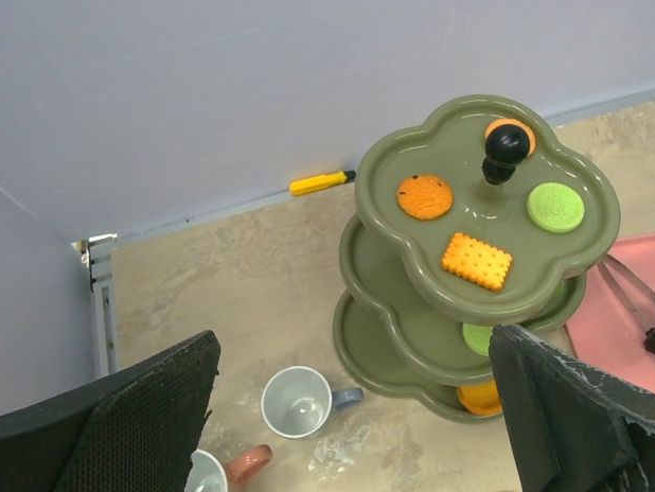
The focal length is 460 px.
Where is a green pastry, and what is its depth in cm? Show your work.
Location: (554, 207)
Opposite edges: (527, 198), (583, 217)
Apparent size = √((583 - 527)² + (217 - 198)²) = 59 px
Actual size ≈ 4.5 cm
Distance = focal length · actual size / apparent size = 460 · 4.5 / 59 = 35.1 cm
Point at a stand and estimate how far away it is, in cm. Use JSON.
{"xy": [565, 159], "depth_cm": 37.4}
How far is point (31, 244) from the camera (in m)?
0.535
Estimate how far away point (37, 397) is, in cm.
46.1
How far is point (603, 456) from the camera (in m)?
0.079
